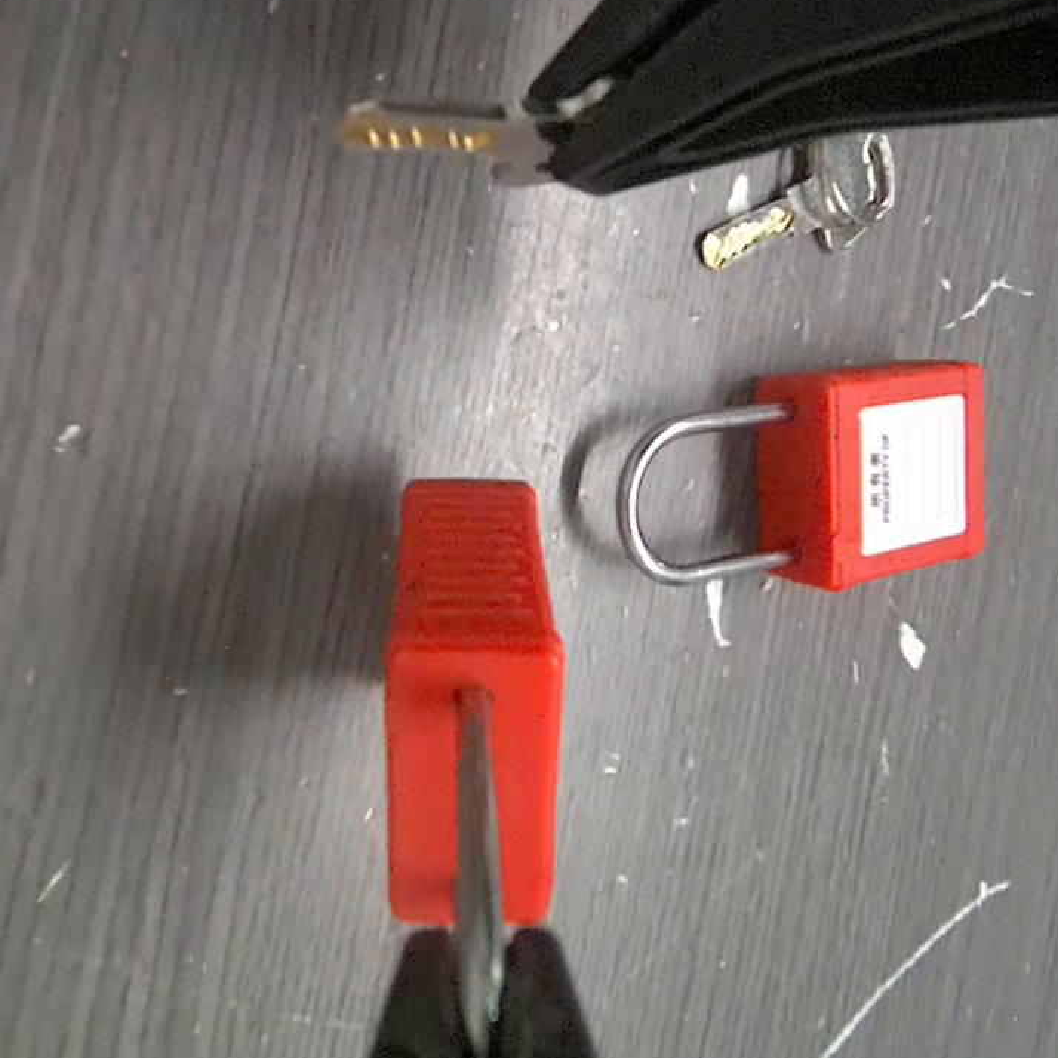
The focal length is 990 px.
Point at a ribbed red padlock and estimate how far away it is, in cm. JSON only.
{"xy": [470, 654], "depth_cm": 11.2}
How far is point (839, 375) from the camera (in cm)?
19.3
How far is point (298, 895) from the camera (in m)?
0.16
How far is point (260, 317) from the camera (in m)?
0.16
